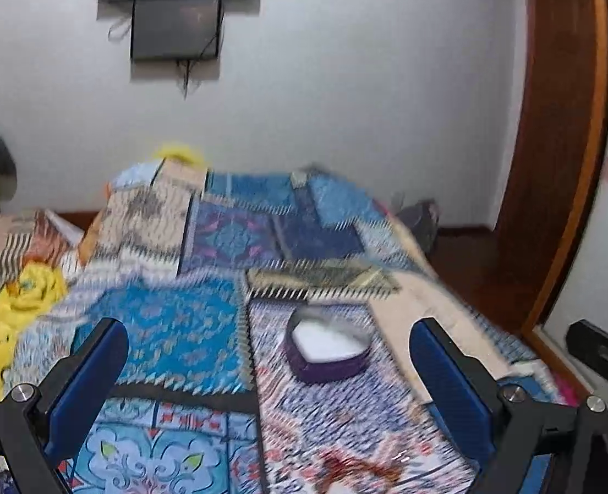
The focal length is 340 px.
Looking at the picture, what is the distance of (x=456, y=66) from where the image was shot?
1618mm

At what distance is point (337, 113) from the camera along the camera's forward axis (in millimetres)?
1593

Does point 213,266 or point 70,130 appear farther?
point 70,130

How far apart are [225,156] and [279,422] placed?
144.1 cm

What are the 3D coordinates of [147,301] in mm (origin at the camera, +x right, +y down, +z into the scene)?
(-218, 79, 436)

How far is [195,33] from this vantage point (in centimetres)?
117.4

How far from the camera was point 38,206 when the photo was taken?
136.8 cm

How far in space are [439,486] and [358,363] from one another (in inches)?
6.57

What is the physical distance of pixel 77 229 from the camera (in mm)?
885

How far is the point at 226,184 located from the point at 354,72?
1015 millimetres

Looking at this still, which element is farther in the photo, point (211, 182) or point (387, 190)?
point (387, 190)

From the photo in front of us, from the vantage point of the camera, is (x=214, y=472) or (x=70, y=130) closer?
(x=214, y=472)

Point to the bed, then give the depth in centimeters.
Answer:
(411, 306), 49.7 centimeters

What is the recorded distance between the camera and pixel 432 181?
76.33 inches

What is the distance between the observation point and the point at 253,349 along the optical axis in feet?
1.242

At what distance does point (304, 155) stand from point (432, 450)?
5.074ft

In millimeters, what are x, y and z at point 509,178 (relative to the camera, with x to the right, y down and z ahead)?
(1402, -431, 1951)

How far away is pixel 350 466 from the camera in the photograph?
0.809 feet

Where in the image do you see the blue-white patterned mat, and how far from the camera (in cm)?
(323,432), 27.9 cm
